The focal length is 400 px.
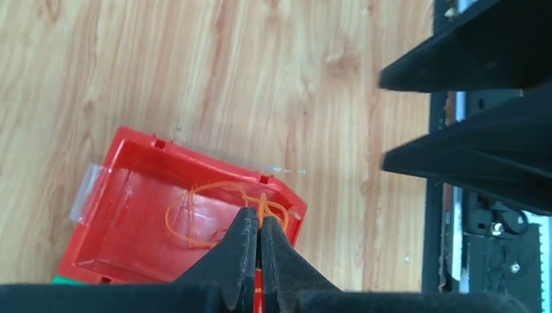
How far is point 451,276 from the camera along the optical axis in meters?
0.44

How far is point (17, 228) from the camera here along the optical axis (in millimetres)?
341

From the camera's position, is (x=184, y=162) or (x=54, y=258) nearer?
(x=184, y=162)

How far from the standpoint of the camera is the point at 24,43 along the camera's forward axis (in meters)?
0.38

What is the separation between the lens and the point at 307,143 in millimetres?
429

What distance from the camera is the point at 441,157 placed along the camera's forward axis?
18.3cm

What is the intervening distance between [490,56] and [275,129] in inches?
9.44

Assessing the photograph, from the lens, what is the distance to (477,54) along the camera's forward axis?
21.3 cm

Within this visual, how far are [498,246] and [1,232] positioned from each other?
0.51 m

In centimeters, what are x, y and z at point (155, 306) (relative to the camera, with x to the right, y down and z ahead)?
(-1.0, 1.3, 3.3)

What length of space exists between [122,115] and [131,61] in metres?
0.06

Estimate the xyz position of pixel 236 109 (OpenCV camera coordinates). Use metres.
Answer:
(-0.042, -0.049, 0.417)

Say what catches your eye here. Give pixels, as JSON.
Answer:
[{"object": "red bin", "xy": [99, 250]}, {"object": "thin orange cable", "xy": [263, 209]}]

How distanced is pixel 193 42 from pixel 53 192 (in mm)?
203

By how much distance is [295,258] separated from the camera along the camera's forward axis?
98 millimetres

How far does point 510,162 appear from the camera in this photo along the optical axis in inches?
6.85

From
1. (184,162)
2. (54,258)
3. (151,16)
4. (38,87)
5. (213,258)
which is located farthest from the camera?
(151,16)

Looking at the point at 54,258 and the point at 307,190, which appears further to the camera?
the point at 307,190
